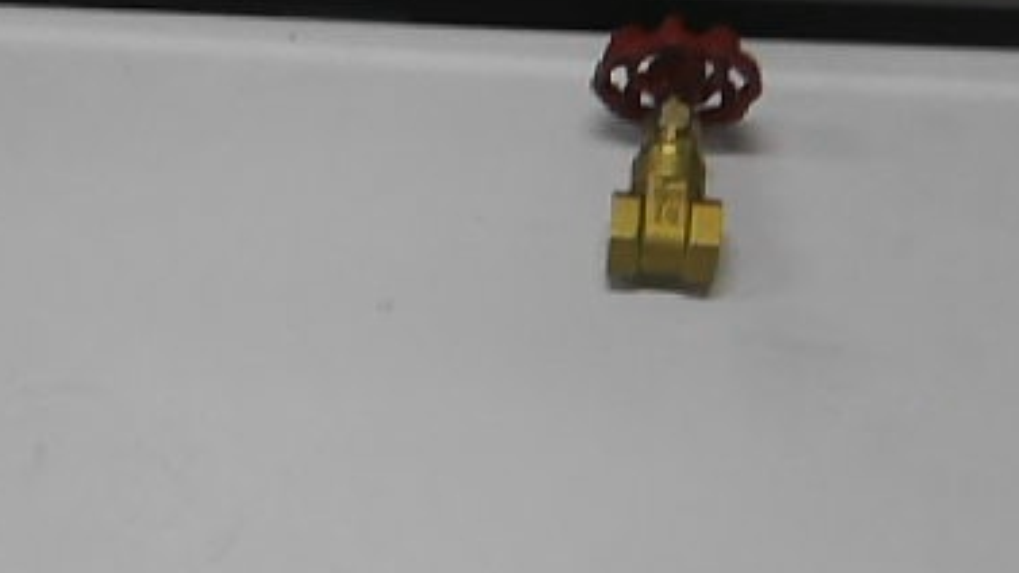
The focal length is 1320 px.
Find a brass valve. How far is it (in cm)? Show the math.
Location: (666, 228)
Edge pixels: (663, 282), (676, 99)
Span in the image = √((676 - 663)² + (282 - 99)²) = 183 px
True span ≈ 5.7 cm
Distance from the camera = focal length × true span / span in the image = 1320 × 5.7 / 183 = 41.1 cm
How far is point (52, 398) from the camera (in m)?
0.39
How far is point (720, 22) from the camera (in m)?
0.47
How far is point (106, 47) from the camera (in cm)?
45.5
